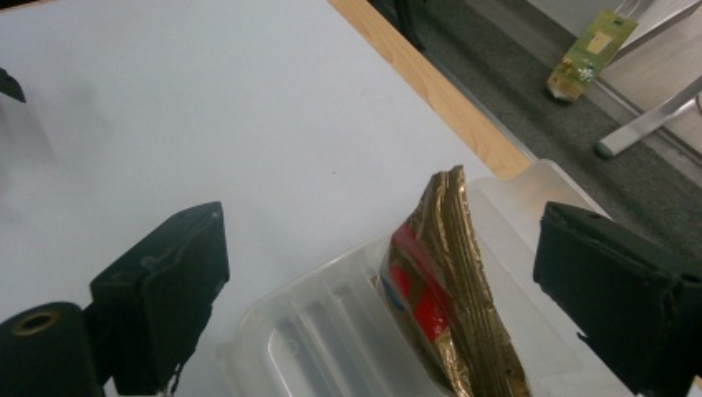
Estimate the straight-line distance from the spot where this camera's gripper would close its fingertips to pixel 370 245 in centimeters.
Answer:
14.2

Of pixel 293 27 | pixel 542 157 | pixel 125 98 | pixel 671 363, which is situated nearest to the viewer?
pixel 671 363

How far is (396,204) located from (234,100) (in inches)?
7.60

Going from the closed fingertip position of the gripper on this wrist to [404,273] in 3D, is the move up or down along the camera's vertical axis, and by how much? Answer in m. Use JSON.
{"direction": "down", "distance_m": 0.021}

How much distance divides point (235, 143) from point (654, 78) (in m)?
1.620

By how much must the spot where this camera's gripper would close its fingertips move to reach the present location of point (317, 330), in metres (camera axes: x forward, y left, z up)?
(0.151, 0.033, -0.090)

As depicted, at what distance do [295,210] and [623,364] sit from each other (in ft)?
0.859

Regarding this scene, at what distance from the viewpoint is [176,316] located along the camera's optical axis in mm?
68

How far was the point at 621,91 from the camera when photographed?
1.277 meters

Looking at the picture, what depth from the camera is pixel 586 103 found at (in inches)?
50.14

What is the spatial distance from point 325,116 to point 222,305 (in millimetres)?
199

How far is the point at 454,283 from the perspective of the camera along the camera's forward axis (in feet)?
0.349

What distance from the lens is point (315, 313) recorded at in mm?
269

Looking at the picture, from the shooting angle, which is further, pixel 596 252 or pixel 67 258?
pixel 67 258

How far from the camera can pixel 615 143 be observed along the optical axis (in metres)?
1.137

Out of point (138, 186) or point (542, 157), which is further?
point (542, 157)

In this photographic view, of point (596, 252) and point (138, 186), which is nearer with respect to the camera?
point (596, 252)

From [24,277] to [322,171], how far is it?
9.50 inches

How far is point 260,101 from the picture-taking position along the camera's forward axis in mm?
363

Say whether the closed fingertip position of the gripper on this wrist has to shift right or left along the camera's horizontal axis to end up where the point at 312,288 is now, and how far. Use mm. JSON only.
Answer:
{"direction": "left", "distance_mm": 37}

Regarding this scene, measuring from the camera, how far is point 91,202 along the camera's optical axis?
0.297 m

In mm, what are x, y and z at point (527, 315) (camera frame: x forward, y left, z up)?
(285, -141, -93)

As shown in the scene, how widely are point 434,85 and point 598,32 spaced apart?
3.589 ft

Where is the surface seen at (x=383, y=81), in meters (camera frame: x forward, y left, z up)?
(0.390, -0.036, 0.126)

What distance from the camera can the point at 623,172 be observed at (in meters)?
1.143

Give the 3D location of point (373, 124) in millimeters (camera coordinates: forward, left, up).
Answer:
(362, -23, 74)

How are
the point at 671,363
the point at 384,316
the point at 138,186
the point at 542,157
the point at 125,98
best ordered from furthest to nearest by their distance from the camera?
the point at 542,157 → the point at 125,98 → the point at 138,186 → the point at 384,316 → the point at 671,363
